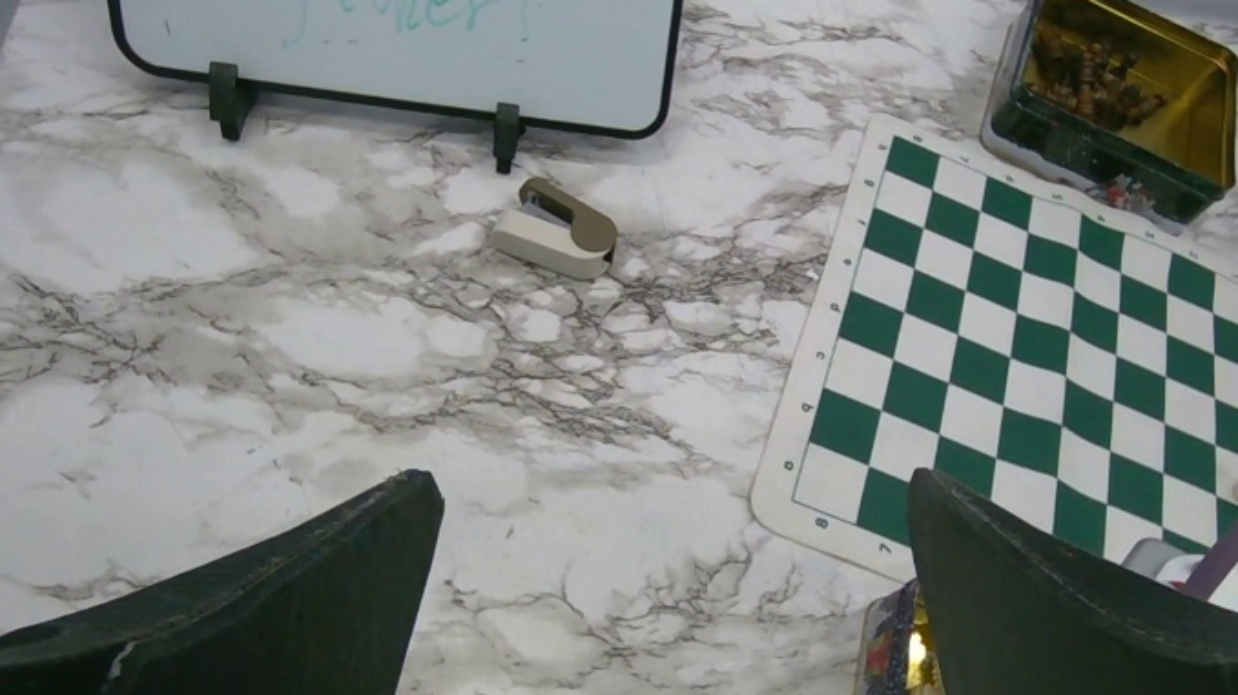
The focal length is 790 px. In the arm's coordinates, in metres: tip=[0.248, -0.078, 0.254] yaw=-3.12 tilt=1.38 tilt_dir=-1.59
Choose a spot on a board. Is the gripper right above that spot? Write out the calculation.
Board: pixel (442, 26)
Going straight down, the gripper lands at: (573, 684)
Gap right in the image ≈ -0.103 m
Gap up in the image ≈ 0.331 m
Image right, in the arm's axes = (cos(yaw), sin(yaw)) = (cos(-3.12), sin(-3.12)) = (-1.000, -0.022)
Image up, in the arm's axes = (-sin(yaw), cos(yaw)) = (0.022, -1.000)
Move = gap right · image right + gap up · image up = -0.103 · (-1.000, -0.022) + 0.331 · (0.022, -1.000) = (0.110, -0.329) m
New position = tip + move = (0.248, -0.078) + (0.110, -0.329) = (0.358, -0.407) m
Length of the move = √(0.110² + (-0.329)²) = 0.347 m
Lined up (within 0.02 m)? 0.347 ≥ 0.02, so no
